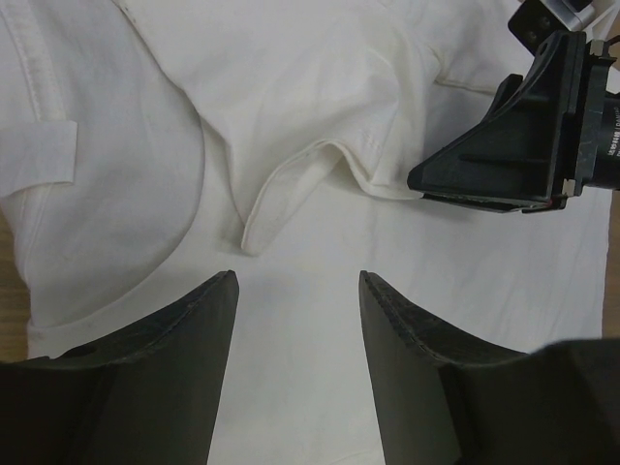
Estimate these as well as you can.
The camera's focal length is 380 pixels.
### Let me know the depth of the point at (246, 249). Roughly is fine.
Around 203 millimeters.

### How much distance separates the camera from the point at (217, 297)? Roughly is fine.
Close to 123 millimeters.

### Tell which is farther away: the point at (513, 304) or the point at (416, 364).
It would be the point at (513, 304).

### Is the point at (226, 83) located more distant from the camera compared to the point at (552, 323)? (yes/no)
No.

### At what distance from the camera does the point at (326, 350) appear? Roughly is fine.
The camera is 244 millimeters from the point at (326, 350).

